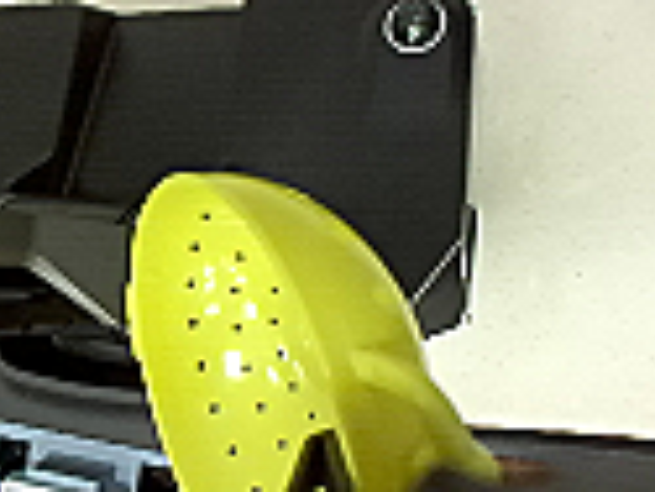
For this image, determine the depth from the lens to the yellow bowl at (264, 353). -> 20.3cm.
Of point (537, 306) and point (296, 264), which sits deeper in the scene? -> That's point (537, 306).
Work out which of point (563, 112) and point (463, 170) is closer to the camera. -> Point (463, 170), it seems.
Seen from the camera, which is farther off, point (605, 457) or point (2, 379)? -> Point (605, 457), it's more distant.
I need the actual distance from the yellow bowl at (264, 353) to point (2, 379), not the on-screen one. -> Around 38.8cm, point to point.
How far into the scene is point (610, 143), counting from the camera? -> About 66.9cm.
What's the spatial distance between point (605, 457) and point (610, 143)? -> My estimate is 43.7cm.
